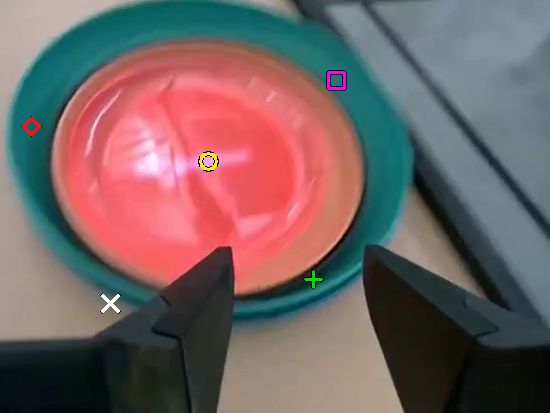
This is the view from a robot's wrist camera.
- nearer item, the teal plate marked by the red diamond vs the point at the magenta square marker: the teal plate marked by the red diamond
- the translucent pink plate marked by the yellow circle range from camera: 238 millimetres
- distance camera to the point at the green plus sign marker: 210 millimetres
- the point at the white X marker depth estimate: 209 millimetres
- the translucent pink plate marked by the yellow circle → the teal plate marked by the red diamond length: 106 millimetres
